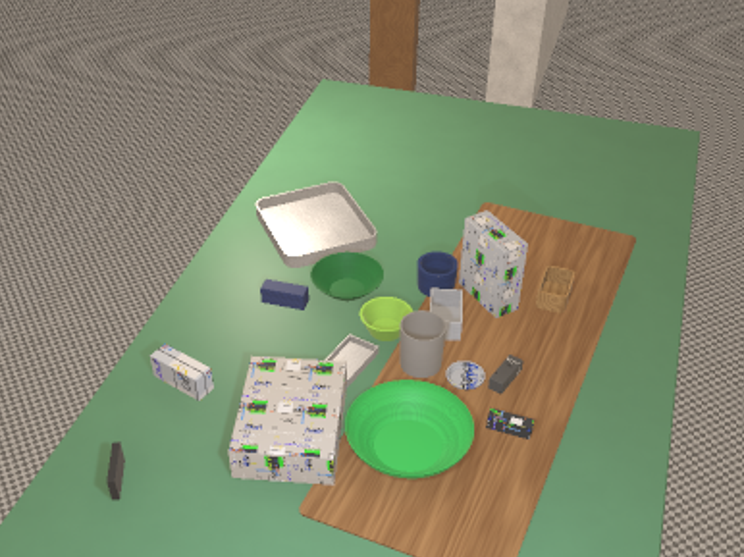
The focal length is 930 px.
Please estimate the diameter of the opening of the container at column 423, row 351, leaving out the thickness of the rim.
56 mm
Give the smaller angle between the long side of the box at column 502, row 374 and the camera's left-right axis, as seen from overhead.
56 deg
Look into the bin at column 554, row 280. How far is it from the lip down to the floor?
27 mm
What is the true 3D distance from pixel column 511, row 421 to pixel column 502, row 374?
84 mm
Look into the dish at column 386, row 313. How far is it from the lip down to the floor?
26 mm
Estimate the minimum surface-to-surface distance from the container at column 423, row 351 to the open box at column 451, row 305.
23 mm
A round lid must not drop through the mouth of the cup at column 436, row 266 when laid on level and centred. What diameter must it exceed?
49 mm
